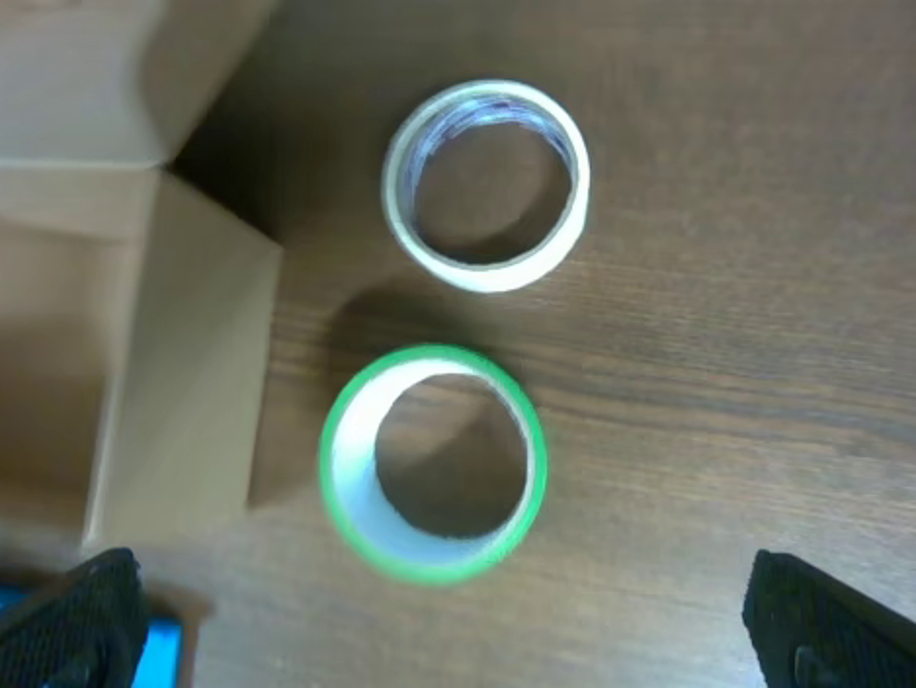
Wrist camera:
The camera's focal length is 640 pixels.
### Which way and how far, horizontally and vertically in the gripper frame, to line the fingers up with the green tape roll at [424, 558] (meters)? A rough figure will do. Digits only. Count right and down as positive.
(-0.01, 0.11)

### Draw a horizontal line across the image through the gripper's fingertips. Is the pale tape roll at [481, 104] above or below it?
above

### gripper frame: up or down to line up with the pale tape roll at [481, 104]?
up

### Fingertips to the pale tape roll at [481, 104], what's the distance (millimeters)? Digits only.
248

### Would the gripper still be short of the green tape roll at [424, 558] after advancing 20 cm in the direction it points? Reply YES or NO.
NO

